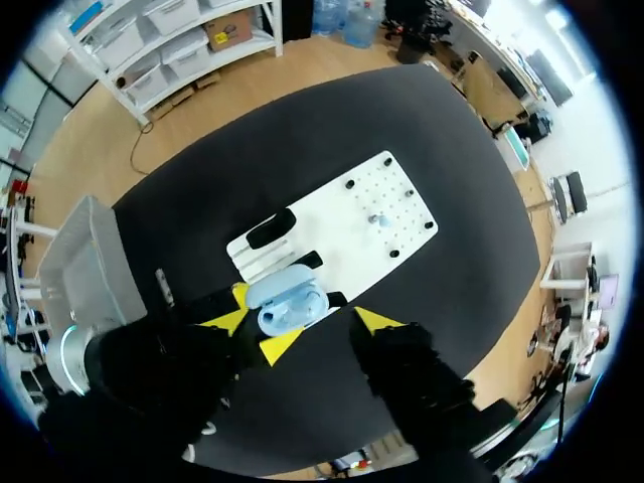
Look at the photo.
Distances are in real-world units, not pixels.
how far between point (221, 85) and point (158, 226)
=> Roughly 1400 millimeters
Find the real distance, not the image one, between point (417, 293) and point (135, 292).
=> Roughly 461 millimeters
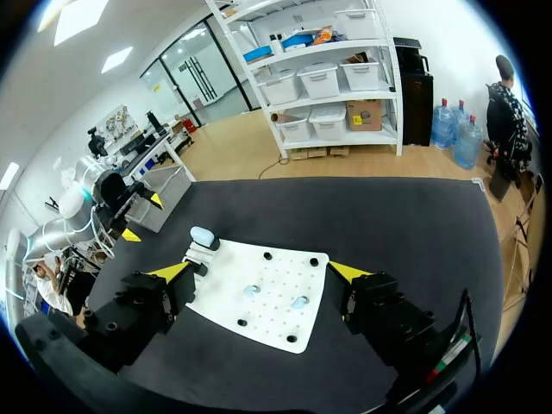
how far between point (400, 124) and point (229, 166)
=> Roughly 1899 millimeters
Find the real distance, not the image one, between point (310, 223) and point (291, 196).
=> Roughly 86 millimeters
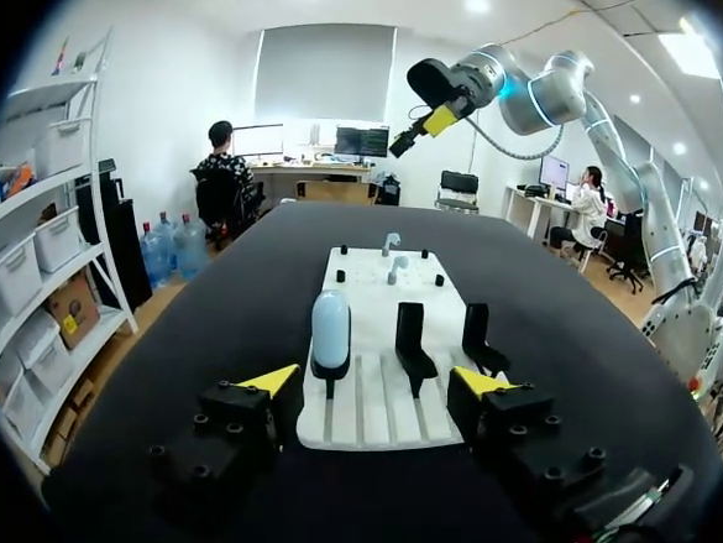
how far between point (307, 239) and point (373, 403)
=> Roughly 337 millimeters
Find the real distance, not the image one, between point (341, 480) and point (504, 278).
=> Roughly 348 millimeters
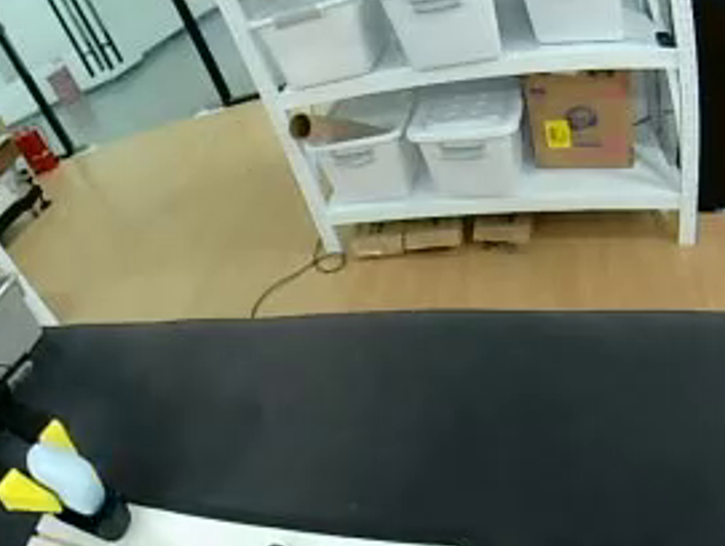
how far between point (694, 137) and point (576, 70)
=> Roughly 363 millimeters
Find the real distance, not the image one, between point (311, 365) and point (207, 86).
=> Roughly 3689 millimeters
